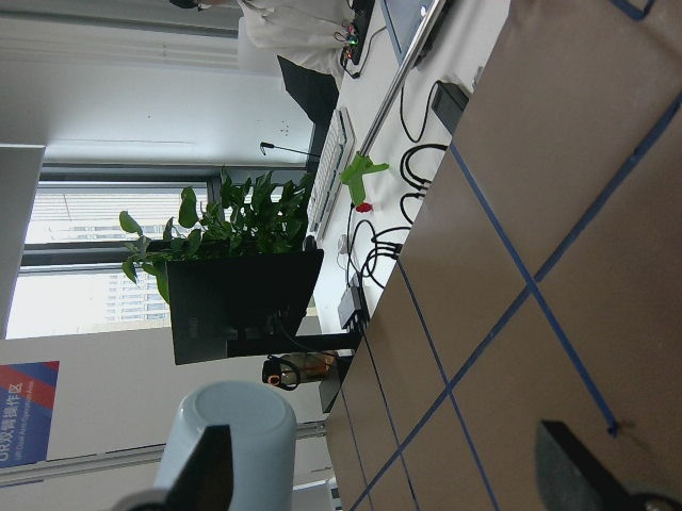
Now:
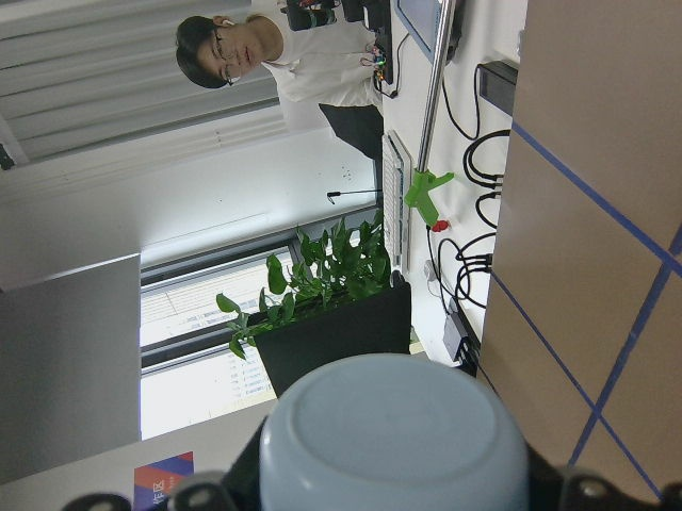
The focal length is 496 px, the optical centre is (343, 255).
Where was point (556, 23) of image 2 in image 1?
[507, 78]
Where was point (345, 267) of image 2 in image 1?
[260, 219]
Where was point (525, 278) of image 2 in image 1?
[424, 272]
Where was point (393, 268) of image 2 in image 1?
[309, 233]
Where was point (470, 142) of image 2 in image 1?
[411, 144]
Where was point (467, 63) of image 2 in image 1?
[429, 74]
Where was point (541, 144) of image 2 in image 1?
[468, 168]
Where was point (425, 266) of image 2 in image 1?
[340, 239]
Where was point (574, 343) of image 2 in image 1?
[447, 332]
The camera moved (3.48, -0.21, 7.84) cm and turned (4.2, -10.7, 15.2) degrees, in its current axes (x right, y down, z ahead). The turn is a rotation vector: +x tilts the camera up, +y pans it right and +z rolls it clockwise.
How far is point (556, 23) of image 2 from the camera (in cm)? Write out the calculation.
In image 1: (507, 78)
Lens distortion: small
Corrected for the turn = (507, 78) rotated by (-4.2, 10.7, -15.2) degrees = (559, 56)
Disparity in y = 56 − 23 = 33 px
Pixels from centre = 56 − 255 = -199 px
Depth = (focal length × move down − pixels from centre × move ahead) ÷ disparity = (496 × (-0.21) − (-199) × 7.84) ÷ 33 = (-104.16 − (-1560.16)) ÷ 33 = 1456 ÷ 33 = 44.1 cm
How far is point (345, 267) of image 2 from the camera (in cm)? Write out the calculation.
In image 1: (260, 219)
Lens distortion: small
Corrected for the turn = (260, 219) rotated by (-4.2, 10.7, -15.2) degrees = (351, 266)
Disparity in x = 351 − 345 = 6 px, too small to triangulate
Depth by eye ≈ 301.1 cm
